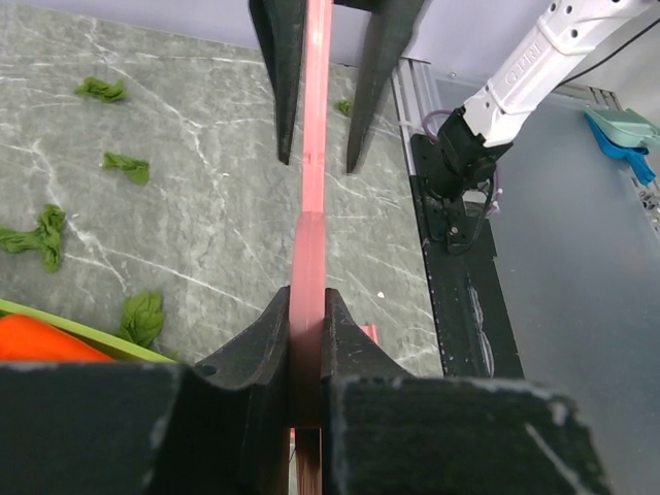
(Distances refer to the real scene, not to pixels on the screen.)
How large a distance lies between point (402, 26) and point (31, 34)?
25.75 inches

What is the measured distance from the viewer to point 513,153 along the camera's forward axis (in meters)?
0.730

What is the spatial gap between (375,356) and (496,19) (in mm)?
809

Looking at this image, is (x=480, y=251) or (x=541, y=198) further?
(x=541, y=198)

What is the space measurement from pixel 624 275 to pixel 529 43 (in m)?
0.464

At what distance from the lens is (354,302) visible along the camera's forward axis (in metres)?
0.519

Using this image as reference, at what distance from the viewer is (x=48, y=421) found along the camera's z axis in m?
0.032

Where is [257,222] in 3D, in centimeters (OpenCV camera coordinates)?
(-9.4, -3.7, 53.0)

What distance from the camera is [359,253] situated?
553mm

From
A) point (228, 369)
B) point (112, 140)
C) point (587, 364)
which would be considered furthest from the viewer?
point (587, 364)

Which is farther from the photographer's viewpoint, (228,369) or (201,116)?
(201,116)

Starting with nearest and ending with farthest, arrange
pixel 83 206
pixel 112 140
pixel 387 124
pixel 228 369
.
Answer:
pixel 228 369 → pixel 83 206 → pixel 112 140 → pixel 387 124

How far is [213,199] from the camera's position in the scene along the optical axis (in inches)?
20.75

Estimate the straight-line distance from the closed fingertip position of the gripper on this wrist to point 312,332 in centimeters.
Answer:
4.8

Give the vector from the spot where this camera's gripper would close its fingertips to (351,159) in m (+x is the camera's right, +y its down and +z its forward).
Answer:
(0.014, -0.052, 0.003)

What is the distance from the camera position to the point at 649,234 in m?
0.739

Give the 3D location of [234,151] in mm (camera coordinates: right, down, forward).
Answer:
(-133, -140, 568)

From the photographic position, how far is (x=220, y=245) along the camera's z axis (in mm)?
502

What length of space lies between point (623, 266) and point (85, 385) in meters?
0.834

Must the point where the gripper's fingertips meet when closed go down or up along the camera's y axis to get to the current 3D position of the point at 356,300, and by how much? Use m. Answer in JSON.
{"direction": "down", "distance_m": 0.047}

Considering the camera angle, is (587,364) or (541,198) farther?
(541,198)

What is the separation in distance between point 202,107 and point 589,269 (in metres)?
0.661

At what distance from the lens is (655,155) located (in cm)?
84.9

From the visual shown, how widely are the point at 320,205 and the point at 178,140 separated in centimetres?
47.3

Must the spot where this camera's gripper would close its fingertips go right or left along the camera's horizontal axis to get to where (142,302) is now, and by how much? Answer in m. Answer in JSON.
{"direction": "left", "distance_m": 0.192}

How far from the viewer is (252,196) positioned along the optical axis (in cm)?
54.5

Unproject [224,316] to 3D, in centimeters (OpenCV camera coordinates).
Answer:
(-12.0, 7.6, 46.5)
